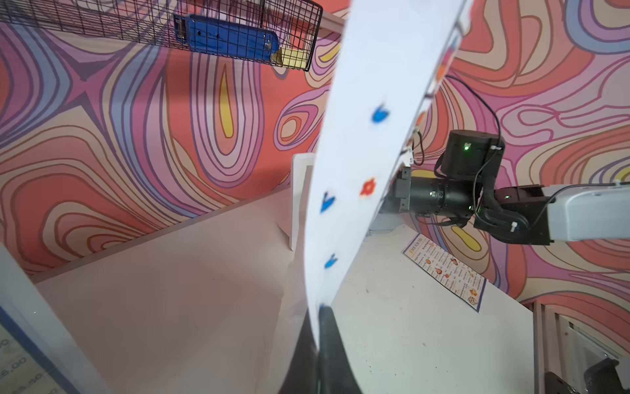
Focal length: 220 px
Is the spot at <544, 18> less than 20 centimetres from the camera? no
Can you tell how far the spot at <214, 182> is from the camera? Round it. 57 centimetres
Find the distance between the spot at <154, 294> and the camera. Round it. 39 centimetres
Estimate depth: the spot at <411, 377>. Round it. 38 centimetres
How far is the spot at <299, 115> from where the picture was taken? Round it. 68 centimetres
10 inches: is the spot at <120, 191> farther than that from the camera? yes
